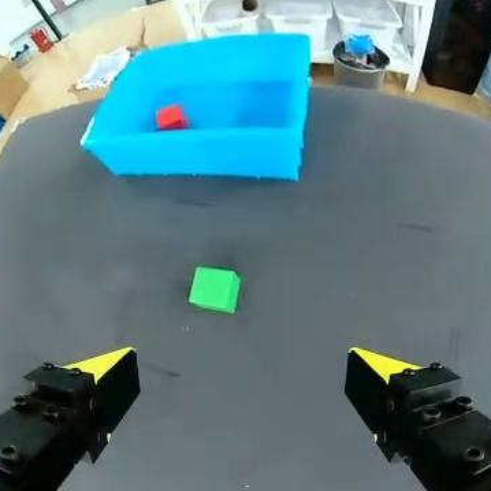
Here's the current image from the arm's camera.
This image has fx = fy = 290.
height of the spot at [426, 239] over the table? Its height is 0 mm.
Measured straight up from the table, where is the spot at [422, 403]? Its height is 150 mm.
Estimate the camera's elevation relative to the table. The camera is at 231 mm.
